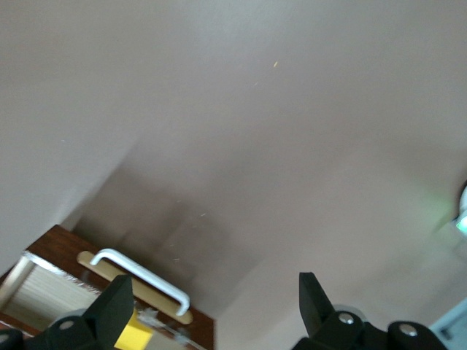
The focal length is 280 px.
If you stood opposite the camera facing the lens, which side is the yellow block at (135, 337) on, left or right? -> Right
Poking the handle at (114, 255) so it moves toward the image's vertical centre line: left or right side? -> Left
Where, left or right, would the yellow block at (135, 337) be in a left-right mirrored copy of the picture? -> Right
If a pan meant to centre the handle at (114, 255) went the wrong way, which edge of the view would the handle at (114, 255) drift toward, right or left? -> Left
